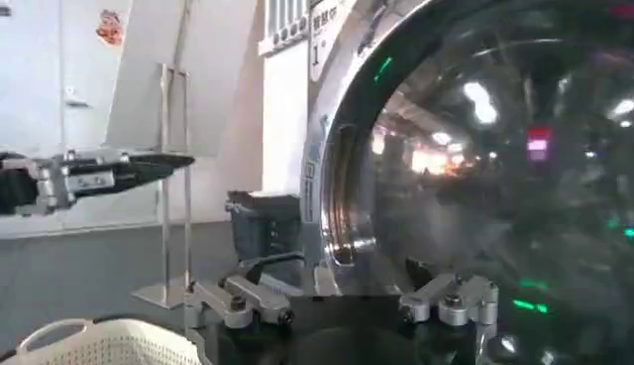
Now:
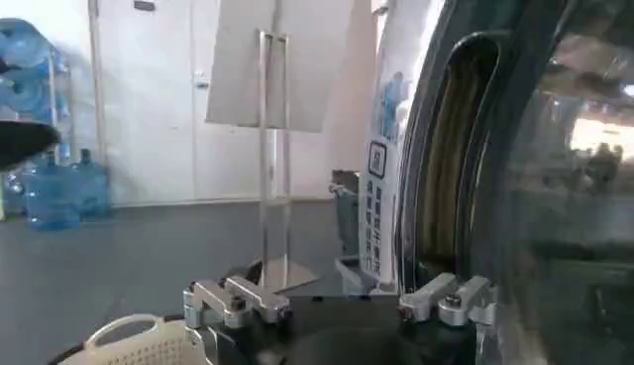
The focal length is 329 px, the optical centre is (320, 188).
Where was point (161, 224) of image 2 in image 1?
[24, 258]
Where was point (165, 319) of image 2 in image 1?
[94, 322]
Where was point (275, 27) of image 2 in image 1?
[177, 62]
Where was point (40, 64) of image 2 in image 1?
out of view
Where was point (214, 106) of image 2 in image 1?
[113, 130]
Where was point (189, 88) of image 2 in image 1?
[57, 106]
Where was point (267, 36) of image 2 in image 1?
[170, 70]
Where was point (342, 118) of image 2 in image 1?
[231, 143]
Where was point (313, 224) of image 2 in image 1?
[207, 245]
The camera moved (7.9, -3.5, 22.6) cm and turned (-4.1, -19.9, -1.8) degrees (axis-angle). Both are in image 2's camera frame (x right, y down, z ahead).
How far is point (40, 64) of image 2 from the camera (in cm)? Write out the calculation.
Match in image 1: out of view, so can't triangulate
Depth: about 233.6 cm
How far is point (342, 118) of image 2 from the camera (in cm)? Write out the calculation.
Match in image 1: (231, 143)
Lens distortion: small
With the camera's turn undone = (231, 143) rotated by (4.1, 19.9, 1.8) degrees = (349, 119)
Disparity in x = 349 - 342 = 7 px, too small to triangulate
Depth: about 317.9 cm
